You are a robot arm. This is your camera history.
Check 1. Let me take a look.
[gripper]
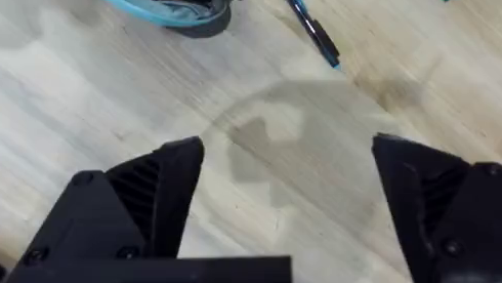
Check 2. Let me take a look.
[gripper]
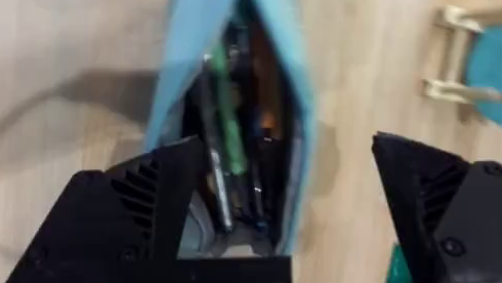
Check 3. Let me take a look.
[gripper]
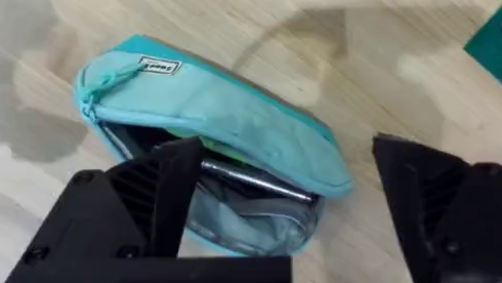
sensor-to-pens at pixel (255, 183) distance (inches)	12.6
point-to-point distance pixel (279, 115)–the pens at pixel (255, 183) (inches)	2.4
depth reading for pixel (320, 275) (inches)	14.8
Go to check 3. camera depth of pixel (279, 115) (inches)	11.9
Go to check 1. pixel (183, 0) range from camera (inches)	14.8
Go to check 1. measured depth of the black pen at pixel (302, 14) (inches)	15.5
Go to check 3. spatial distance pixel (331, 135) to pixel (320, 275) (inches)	5.7
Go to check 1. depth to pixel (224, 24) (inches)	16.0
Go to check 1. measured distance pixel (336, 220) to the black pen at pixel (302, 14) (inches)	9.3
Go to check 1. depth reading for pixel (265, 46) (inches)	16.0
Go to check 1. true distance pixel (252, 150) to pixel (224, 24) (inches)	5.6
